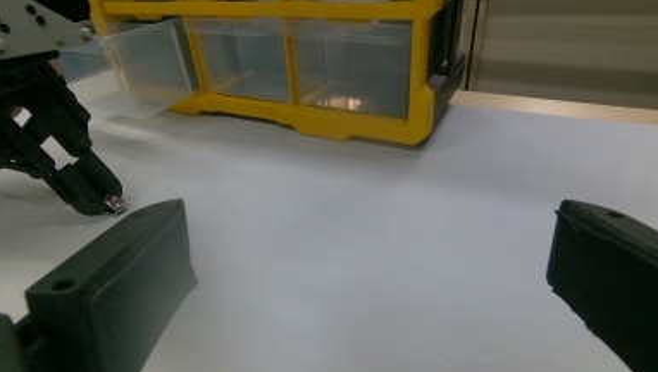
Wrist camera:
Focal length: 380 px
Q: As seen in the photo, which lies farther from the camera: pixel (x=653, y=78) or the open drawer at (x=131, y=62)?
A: pixel (x=653, y=78)
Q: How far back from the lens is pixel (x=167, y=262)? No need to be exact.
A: about 80 mm
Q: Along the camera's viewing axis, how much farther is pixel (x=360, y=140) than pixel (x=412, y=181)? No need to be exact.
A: about 62 mm
